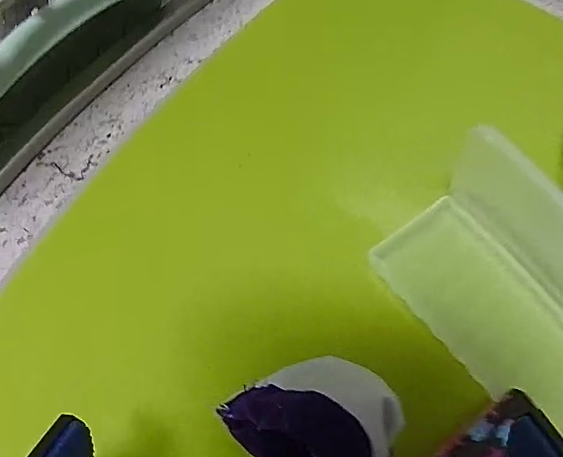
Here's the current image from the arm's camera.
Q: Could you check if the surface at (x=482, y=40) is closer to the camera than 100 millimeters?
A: No
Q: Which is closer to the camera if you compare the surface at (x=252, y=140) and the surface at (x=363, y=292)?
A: The surface at (x=363, y=292)
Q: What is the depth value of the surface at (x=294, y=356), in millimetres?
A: Approx. 161 millimeters
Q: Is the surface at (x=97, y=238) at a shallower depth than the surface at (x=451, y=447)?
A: No
